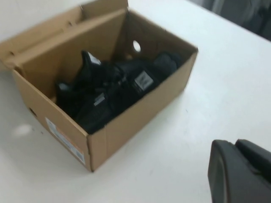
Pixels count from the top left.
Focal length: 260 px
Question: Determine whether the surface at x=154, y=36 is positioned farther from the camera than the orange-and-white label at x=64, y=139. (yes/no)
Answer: yes

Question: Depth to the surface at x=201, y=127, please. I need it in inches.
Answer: Depth: 22.9 inches.

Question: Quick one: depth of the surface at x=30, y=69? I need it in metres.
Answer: About 0.512 metres.

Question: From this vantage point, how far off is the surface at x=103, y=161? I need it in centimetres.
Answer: It's roughly 50.3 centimetres from the lens.

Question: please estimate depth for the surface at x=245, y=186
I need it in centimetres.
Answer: I'd say 7.4 centimetres.

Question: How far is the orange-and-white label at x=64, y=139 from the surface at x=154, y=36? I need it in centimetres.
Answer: Around 31.7 centimetres, point to point.

